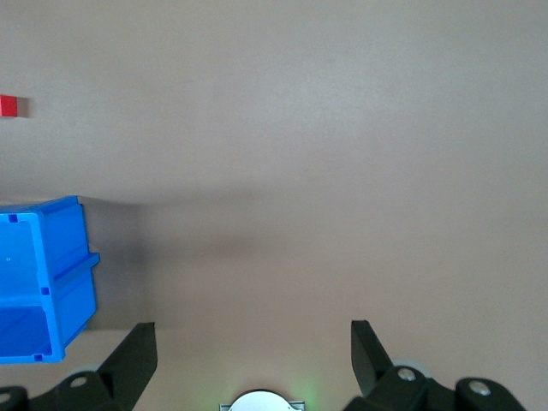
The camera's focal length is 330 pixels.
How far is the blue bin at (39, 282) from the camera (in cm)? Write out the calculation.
Actual span ≈ 25.6 cm
Edges: (49, 202), (49, 362)
Span in the image = 362 - 202 = 160 px
Depth = focal length × actual span / span in the image = 330 × 25.6 / 160 = 52.8 cm
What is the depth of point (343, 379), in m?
0.71
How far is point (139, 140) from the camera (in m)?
0.61
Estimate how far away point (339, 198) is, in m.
0.63
